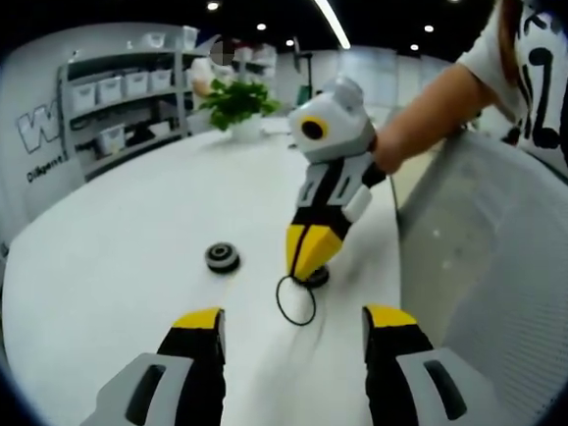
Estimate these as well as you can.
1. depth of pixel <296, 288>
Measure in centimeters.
21.7 centimeters
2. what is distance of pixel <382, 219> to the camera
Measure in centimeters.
32.4 centimeters
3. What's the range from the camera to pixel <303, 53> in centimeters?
180.0 centimeters
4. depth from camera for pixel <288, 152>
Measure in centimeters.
69.3 centimeters
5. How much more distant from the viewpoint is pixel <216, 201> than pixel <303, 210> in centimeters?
19.5 centimeters
